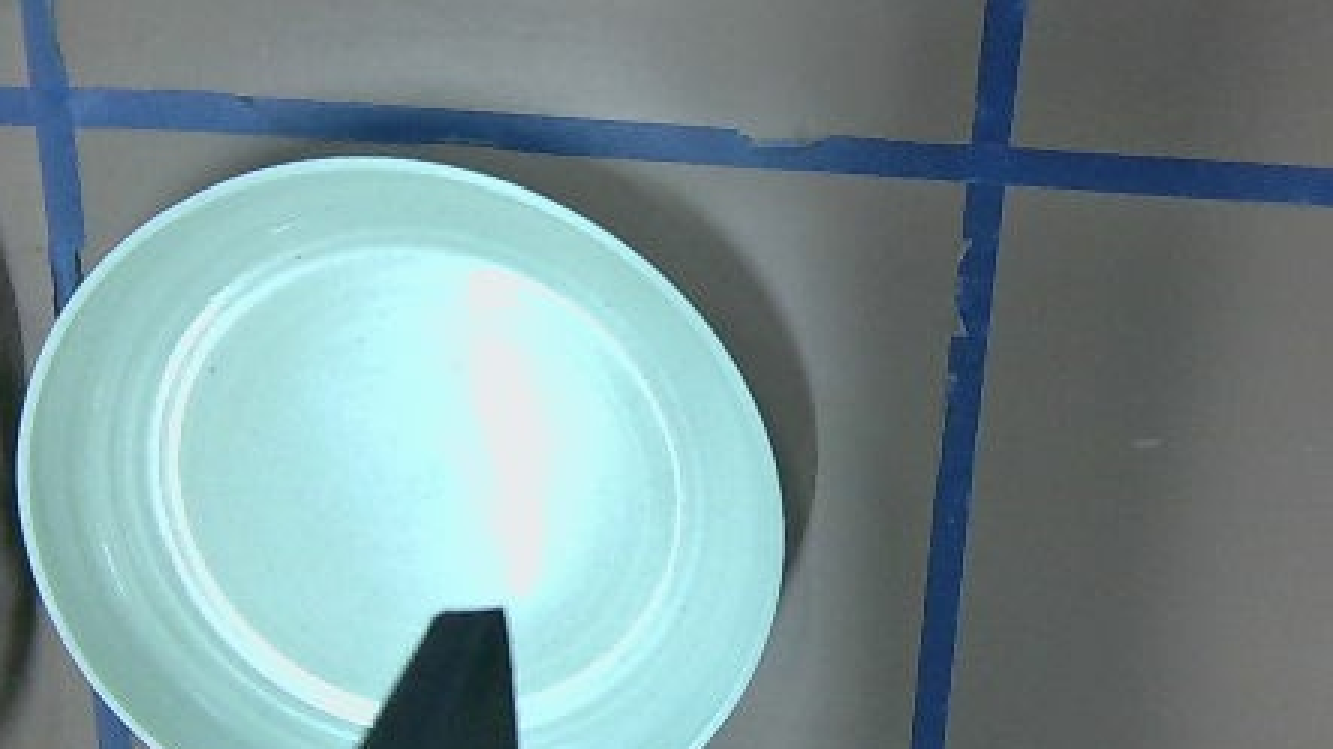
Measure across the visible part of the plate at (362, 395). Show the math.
True size ≈ 19.5 cm
Edges: (25, 426), (781, 558)
Size in pixels = √((781 − 25)² + (558 − 426)²) = 767 px
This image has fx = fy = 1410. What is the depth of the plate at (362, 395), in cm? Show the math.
Distance = focal length × true size / size in pixels = 1410 × 19.5 / 767 = 35.8 cm
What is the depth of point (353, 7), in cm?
34.6
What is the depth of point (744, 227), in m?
0.361
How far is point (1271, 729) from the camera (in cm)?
40.3
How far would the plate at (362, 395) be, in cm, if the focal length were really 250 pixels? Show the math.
Distance = focal length × true size / size in pixels = 250 × 19.5 / 767 = 6.4 cm
